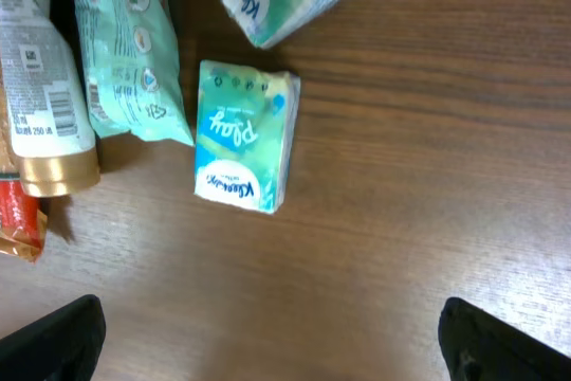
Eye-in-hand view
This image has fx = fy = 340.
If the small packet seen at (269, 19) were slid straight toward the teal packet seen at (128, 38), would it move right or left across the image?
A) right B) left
B)
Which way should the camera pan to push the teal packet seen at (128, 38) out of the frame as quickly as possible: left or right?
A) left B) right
B)
